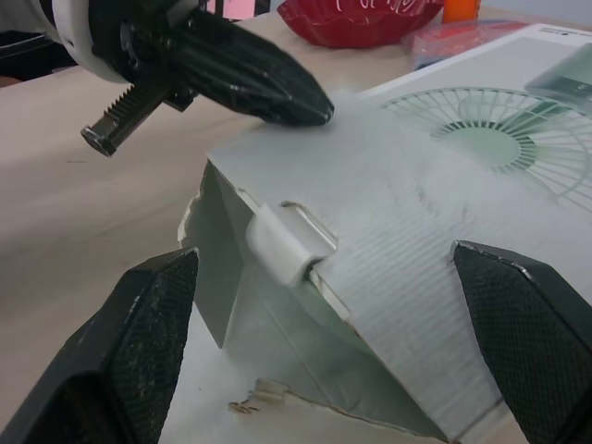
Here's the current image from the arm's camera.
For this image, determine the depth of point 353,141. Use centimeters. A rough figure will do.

17 centimeters.

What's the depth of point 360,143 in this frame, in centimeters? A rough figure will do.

17 centimeters.

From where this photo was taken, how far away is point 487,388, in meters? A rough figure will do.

0.08 meters.

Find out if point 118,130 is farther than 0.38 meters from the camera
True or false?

False.

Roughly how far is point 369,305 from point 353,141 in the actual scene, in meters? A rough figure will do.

0.09 meters.

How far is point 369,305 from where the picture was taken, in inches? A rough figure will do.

4 inches.

